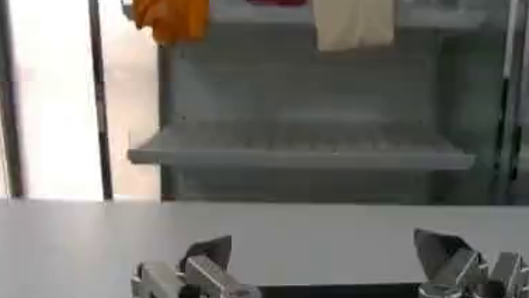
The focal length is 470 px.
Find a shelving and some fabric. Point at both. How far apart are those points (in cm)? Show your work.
Shelving: at (202, 144), depth ≈ 126.9 cm
Fabric: at (352, 7), depth ≈ 113.8 cm
Offset in the image plane ≈ 51.9 cm
Depth offset = 126.9 - 113.8 = 13.1 cm
Distance = √(offset in the image plane² + depth offset²) = √(51.9² + 13.1²) = 53.5 cm
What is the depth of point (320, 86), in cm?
154.7
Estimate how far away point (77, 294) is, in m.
0.424
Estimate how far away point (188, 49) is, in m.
1.520
